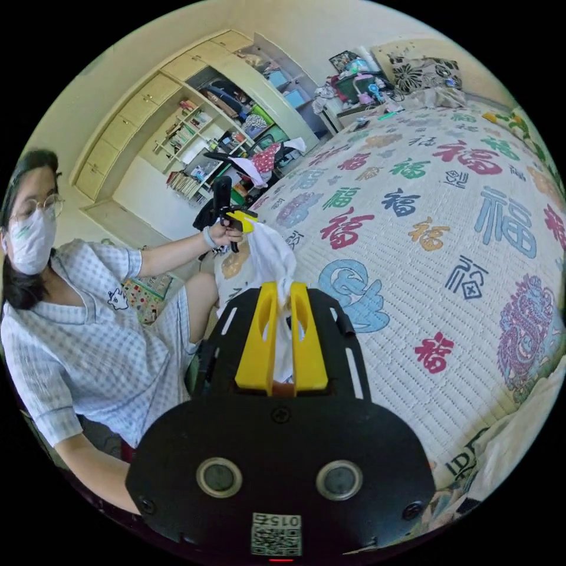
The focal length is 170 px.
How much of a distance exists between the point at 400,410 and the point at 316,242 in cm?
31.2

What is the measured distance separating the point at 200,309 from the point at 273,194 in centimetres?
57.9

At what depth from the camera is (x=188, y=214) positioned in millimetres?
2211

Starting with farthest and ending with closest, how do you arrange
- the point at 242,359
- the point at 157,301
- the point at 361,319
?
the point at 157,301 > the point at 361,319 > the point at 242,359

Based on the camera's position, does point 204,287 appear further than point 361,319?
Yes

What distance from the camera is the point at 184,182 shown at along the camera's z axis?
1.58 metres

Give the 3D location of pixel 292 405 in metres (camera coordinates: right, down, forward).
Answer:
(0.003, 0.039, 0.047)

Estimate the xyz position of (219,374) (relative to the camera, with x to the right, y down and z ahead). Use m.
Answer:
(-0.027, 0.036, 0.061)

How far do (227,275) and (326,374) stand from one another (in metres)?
0.53

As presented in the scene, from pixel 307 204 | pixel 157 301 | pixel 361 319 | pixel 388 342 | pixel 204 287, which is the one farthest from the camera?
pixel 157 301

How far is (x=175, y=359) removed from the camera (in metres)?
0.37

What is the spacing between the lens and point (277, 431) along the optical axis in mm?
40

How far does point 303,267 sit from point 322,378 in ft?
0.88

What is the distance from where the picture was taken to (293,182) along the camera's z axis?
0.62m

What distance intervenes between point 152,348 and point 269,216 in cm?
57.1

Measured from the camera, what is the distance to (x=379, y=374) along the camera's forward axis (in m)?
0.15

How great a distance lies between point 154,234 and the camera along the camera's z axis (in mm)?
2065

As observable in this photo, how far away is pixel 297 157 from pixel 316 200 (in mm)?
2069

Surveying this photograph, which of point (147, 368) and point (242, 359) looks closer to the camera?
point (242, 359)

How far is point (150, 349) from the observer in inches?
13.08

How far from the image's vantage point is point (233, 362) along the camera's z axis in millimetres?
66

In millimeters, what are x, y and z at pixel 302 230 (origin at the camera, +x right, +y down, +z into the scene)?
(44, -141, 391)

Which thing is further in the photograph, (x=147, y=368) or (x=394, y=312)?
(x=147, y=368)
